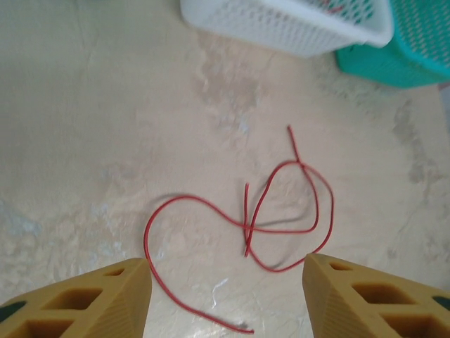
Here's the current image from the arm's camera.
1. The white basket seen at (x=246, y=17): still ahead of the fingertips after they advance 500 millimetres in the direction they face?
no
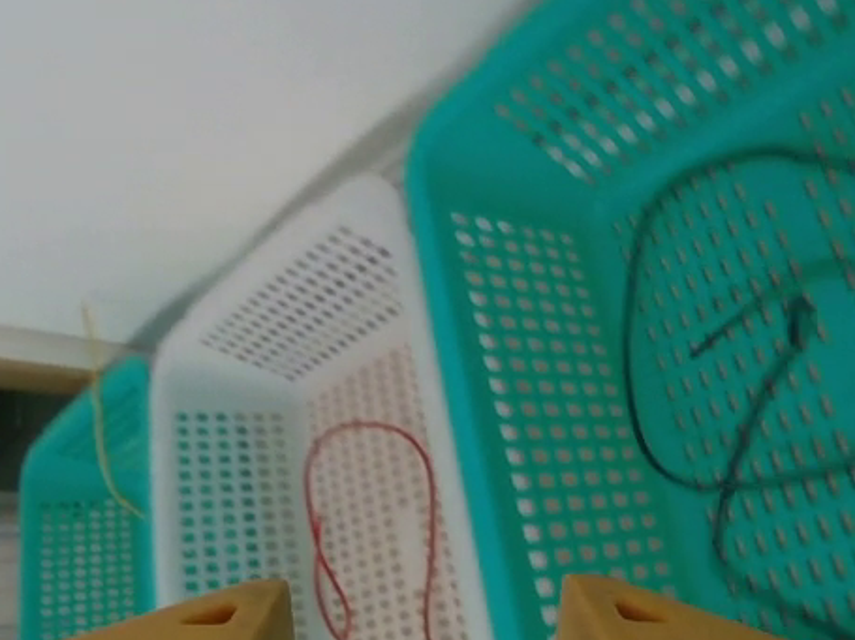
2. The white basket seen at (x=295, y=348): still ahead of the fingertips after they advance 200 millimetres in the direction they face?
yes
